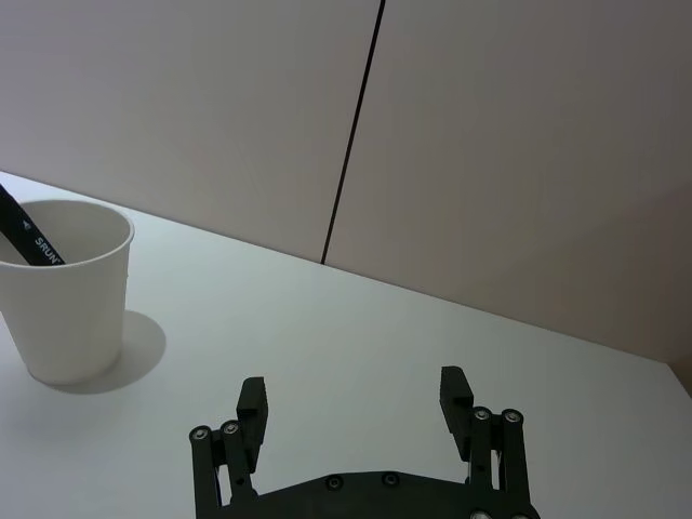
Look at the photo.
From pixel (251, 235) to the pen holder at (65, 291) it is 27.6 centimetres.
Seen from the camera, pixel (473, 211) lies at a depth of 44.3 centimetres.
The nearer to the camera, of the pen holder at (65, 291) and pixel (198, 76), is the pen holder at (65, 291).
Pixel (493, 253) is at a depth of 46.2 centimetres.
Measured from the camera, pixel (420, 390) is 38.6 centimetres away.
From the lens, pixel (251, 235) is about 51.8 centimetres away.
